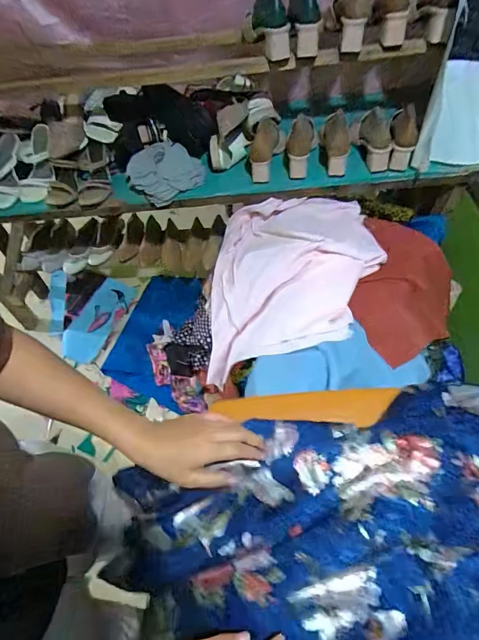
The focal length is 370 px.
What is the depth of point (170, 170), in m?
0.981
